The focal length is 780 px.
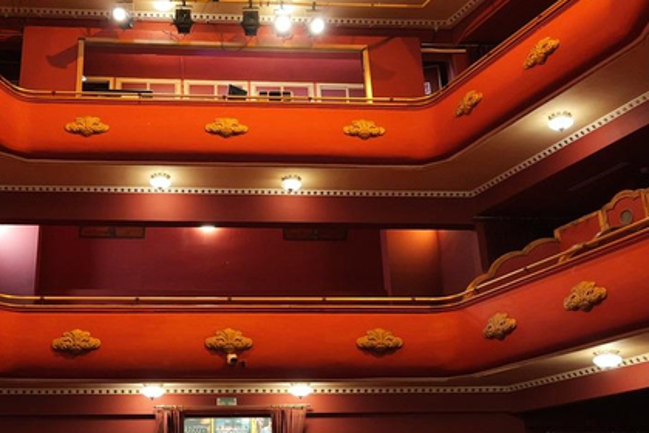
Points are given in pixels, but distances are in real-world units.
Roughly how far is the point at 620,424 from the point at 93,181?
26.2 ft

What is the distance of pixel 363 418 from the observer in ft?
35.3

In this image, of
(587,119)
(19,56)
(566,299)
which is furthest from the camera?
(19,56)

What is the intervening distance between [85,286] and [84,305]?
117 inches

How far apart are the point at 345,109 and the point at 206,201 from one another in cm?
249

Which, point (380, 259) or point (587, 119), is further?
point (380, 259)

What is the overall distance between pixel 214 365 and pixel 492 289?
354 centimetres

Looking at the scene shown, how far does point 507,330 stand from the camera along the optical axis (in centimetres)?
951

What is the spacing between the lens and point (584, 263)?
867 centimetres

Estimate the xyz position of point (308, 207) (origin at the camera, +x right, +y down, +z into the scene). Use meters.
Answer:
(-0.26, -0.13, 11.90)

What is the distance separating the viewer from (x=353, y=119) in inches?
460

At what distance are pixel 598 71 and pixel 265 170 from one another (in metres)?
4.56

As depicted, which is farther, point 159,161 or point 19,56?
point 19,56

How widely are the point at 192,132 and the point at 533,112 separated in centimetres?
461

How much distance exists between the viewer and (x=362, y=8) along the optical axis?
1350 centimetres

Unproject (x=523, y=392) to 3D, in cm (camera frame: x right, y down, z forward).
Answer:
(259, 232, 1089)

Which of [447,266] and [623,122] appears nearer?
[623,122]

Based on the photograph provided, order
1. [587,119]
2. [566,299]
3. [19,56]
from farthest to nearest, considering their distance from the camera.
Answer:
[19,56] > [587,119] > [566,299]

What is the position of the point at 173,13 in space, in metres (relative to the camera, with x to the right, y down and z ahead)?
(-2.53, -3.43, 12.92)

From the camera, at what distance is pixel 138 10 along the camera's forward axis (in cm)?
1288

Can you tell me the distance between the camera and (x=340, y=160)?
1144cm

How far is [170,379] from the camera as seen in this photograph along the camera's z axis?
974 cm

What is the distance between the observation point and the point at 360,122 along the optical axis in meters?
11.7
